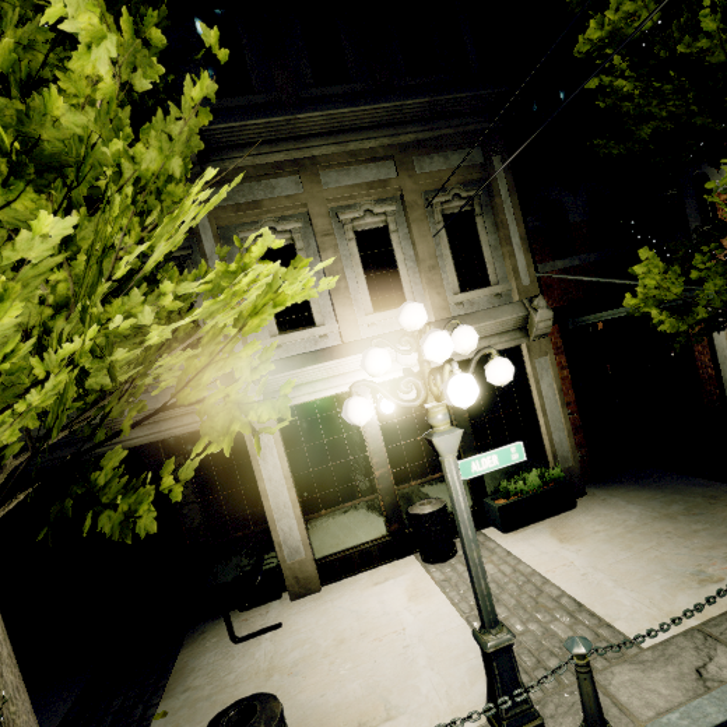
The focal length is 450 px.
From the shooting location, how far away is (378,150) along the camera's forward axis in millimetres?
7572

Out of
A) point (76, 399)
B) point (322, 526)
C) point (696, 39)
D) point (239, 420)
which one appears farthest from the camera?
point (322, 526)

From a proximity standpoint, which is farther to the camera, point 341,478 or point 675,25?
point 341,478

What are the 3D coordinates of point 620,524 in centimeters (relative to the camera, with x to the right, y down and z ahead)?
(391, 246, 649)

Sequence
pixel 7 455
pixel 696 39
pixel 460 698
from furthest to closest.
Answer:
pixel 696 39 → pixel 460 698 → pixel 7 455

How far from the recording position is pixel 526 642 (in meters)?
4.55

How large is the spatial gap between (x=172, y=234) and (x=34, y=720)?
157 inches

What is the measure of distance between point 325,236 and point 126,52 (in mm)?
4965

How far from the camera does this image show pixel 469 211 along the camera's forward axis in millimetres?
8009

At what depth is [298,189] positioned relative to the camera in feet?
24.2

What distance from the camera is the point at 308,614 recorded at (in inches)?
251

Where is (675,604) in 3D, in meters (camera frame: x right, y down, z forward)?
(3.34, 2.58, 4.48)

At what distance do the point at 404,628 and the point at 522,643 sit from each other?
1.49 m

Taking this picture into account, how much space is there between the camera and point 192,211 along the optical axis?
3164 mm

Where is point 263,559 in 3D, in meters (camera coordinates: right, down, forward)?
(-1.55, 3.09, 6.92)

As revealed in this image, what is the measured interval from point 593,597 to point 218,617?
5591mm

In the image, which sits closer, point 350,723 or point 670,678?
point 670,678

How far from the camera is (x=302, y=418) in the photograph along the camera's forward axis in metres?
7.27

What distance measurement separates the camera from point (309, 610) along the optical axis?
6495 mm

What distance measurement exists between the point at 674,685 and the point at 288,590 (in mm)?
5160

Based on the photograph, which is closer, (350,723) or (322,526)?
(350,723)

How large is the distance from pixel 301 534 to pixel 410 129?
685 centimetres

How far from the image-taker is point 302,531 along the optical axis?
7.00 m
